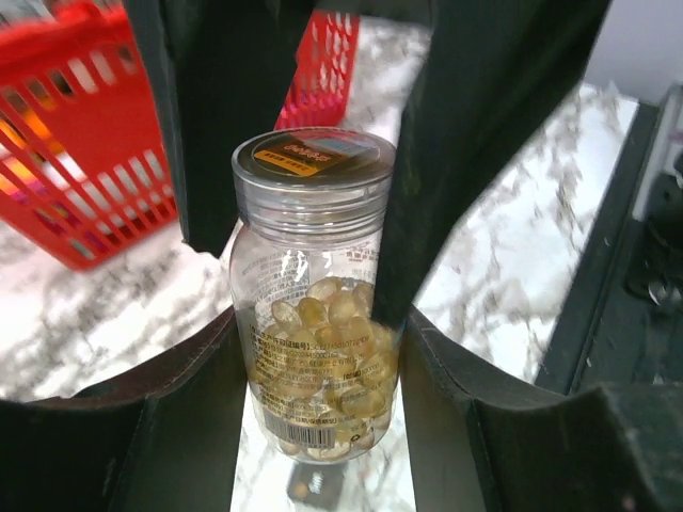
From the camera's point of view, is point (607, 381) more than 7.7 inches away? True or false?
true
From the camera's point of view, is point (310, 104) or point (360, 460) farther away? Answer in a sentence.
The more distant is point (310, 104).
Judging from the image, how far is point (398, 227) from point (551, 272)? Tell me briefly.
Approximately 16.6 inches.
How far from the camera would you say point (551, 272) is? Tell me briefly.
Somewhere near 17.5 inches.
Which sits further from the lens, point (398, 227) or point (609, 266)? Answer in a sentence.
Point (609, 266) is further.
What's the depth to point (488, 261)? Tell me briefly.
Around 17.8 inches.
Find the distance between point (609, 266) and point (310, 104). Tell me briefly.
Somewhere around 15.1 inches.
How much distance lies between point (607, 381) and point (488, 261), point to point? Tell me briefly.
Just about 6.2 inches.
